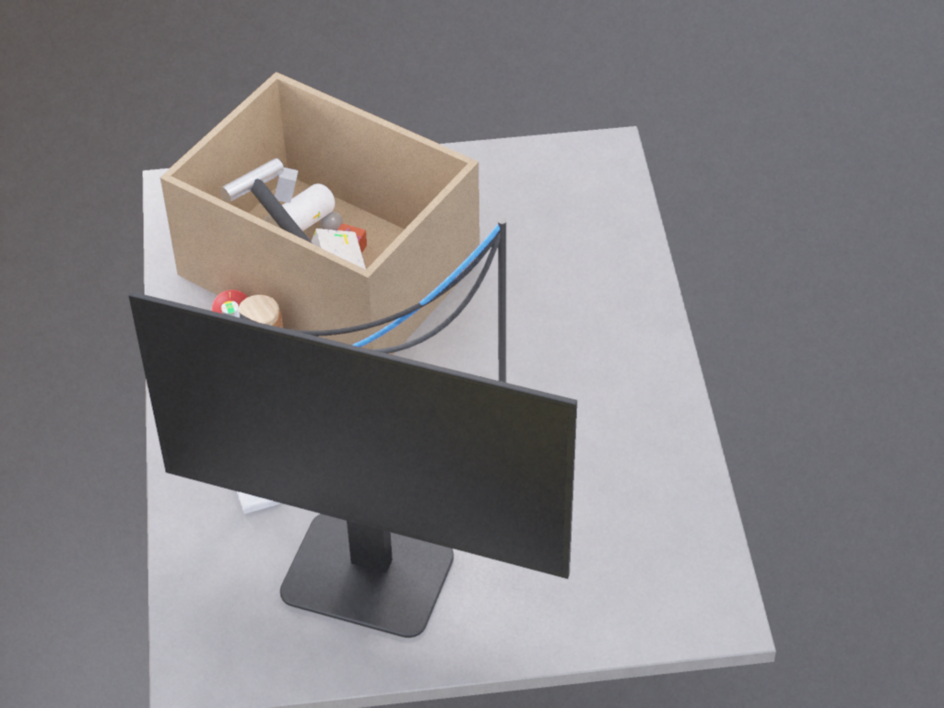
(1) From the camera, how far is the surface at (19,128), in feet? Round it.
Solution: 15 feet
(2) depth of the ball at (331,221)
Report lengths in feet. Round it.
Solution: 11 feet
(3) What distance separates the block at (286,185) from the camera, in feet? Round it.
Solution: 10 feet
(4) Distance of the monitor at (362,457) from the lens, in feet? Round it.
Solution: 9 feet
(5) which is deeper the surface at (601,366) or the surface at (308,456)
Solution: the surface at (601,366)
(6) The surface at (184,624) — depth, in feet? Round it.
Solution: 9 feet
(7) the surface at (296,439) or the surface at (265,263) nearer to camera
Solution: the surface at (296,439)
